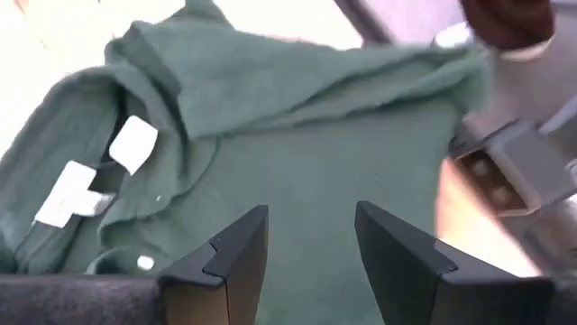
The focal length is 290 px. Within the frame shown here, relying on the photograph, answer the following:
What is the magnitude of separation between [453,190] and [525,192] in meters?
0.053

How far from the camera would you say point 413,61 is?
0.648 ft

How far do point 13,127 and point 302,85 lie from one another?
0.287m

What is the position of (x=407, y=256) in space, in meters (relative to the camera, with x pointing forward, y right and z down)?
(0.070, 0.028, 0.022)

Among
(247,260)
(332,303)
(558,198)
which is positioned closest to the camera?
(247,260)

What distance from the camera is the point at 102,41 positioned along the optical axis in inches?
11.03

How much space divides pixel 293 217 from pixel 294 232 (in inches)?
0.42

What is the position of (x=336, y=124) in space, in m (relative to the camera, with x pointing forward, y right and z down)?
(0.213, 0.033, -0.030)

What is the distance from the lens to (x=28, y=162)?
0.209m

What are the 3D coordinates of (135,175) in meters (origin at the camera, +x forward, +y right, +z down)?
(0.218, -0.116, 0.008)

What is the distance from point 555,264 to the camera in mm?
179

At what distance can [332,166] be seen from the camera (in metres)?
0.209

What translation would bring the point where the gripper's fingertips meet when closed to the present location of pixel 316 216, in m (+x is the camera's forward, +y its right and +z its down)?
(0.095, 0.008, 0.016)

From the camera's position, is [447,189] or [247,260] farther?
[447,189]

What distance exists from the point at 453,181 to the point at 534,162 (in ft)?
0.182

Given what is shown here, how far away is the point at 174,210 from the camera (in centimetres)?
21.7

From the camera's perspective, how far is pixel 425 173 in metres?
0.198

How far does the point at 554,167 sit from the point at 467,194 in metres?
0.055

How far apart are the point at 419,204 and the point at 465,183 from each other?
3.2 centimetres

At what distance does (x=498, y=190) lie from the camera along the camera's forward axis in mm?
161

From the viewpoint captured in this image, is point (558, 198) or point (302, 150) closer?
point (558, 198)

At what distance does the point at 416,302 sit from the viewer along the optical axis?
0.220 feet

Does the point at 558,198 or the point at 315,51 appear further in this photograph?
the point at 315,51

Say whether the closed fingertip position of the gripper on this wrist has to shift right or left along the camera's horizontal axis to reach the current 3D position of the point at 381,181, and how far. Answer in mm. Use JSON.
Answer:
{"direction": "right", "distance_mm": 53}

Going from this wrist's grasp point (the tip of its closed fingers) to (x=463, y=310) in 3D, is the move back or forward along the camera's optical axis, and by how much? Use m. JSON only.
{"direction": "back", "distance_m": 0.058}

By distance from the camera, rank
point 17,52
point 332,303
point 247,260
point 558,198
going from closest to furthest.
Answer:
point 247,260
point 558,198
point 332,303
point 17,52

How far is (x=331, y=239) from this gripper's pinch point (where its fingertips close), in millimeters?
98
